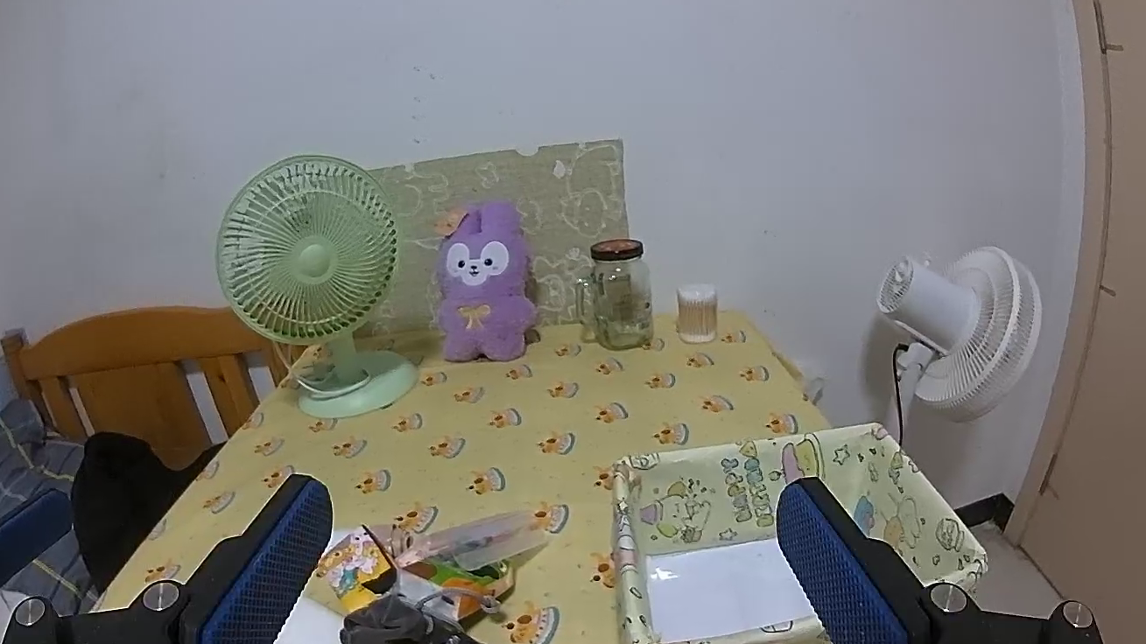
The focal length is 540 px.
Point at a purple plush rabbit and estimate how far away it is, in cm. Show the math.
Location: (486, 311)
Edge pixels: (485, 203), (487, 357)
Span in the image = √((487 - 485)² + (357 - 203)²) = 154 px
Real span ≈ 22.4 cm
Depth = focal length × real span / span in the image = 540 × 22.4 / 154 = 78.5 cm
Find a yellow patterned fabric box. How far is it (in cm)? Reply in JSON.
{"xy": [690, 509], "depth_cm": 34.5}
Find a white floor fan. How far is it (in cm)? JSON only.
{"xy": [973, 319], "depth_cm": 63.8}
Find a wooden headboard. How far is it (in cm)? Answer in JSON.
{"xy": [121, 362], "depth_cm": 85.1}
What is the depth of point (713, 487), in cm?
33.9
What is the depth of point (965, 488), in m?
1.014
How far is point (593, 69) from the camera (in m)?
0.722
